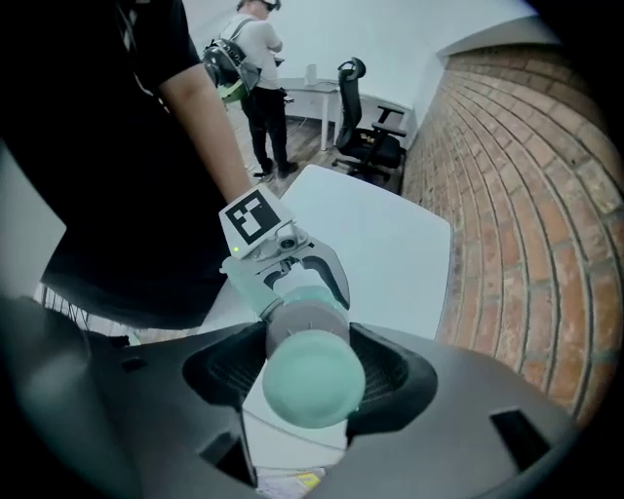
<question>Which lies at a shorter distance from the camera: pixel [280, 173] or pixel [428, 273]?</question>
<answer>Pixel [428, 273].</answer>
<question>Work out which of pixel [414, 199] and pixel [339, 148] is closer to the camera.</question>
<answer>Pixel [414, 199].</answer>
<question>depth of pixel [340, 160]</question>
<answer>1456 mm.</answer>
